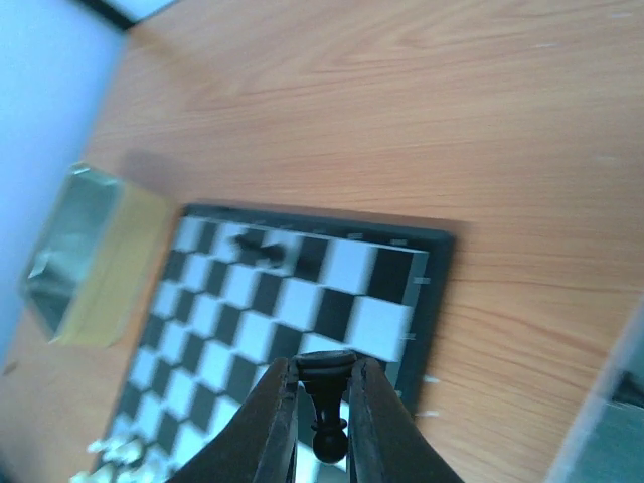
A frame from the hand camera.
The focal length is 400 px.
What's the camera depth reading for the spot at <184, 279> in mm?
358
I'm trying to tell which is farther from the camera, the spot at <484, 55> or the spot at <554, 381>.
spot at <484, 55>
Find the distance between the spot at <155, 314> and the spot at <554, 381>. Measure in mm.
327
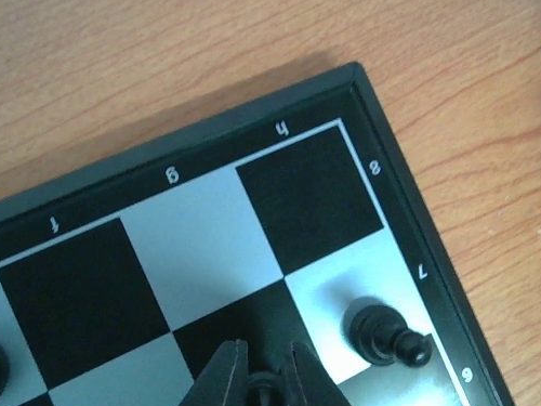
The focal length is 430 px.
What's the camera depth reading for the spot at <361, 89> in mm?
121
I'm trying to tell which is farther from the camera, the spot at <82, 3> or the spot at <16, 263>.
spot at <82, 3>
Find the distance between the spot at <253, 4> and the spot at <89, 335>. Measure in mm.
108
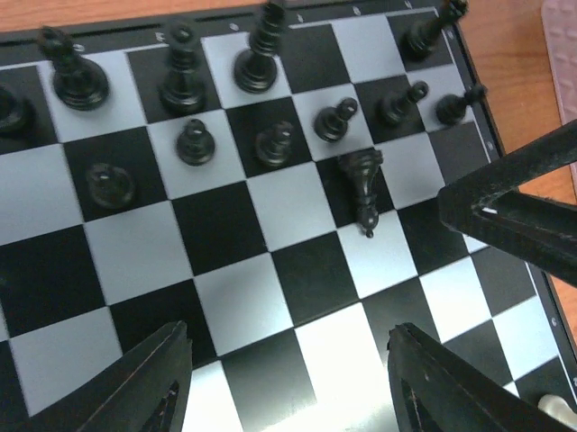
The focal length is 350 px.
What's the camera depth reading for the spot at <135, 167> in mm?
136
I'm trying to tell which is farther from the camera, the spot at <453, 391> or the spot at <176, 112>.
spot at <176, 112>
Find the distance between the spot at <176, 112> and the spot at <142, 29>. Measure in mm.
38
